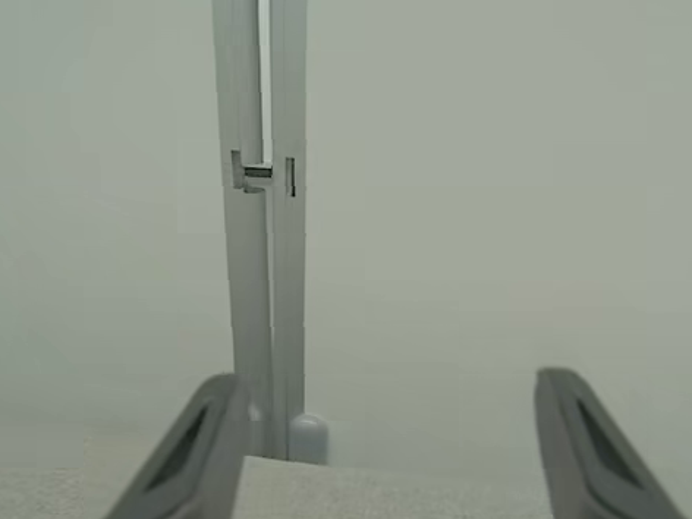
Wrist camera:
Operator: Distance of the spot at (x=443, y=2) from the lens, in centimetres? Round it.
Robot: 60
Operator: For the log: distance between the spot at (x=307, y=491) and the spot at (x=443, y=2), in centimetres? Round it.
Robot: 40
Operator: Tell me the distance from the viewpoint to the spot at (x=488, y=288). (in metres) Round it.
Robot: 0.66
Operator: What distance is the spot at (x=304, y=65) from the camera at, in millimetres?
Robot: 636
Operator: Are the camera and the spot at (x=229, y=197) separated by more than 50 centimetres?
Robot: yep
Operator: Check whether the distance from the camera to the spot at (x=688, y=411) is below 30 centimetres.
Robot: nope
